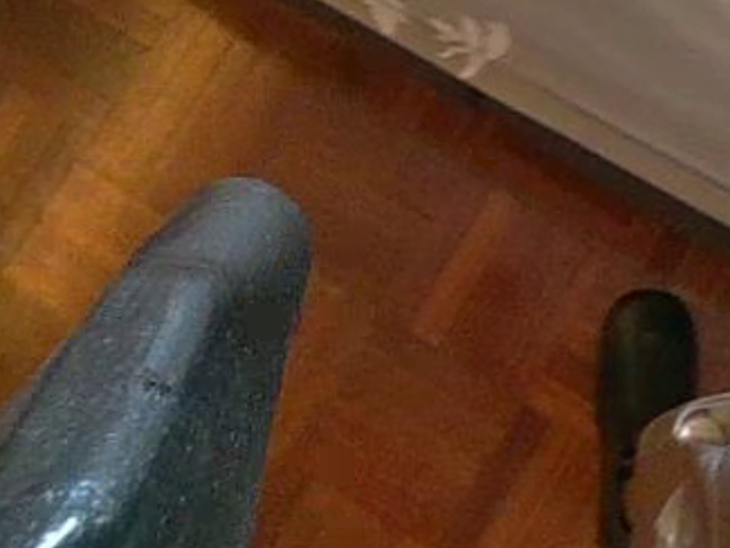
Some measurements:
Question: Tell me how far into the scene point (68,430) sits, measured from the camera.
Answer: 6.3 cm

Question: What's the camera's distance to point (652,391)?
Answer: 63.3 cm

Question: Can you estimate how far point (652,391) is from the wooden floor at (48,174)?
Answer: 48.2 cm

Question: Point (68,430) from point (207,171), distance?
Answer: 65.7 cm

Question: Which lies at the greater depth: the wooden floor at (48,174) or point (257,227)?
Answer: the wooden floor at (48,174)

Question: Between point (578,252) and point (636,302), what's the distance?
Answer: 5.6 cm

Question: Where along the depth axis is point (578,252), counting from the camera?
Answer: 66.4 cm

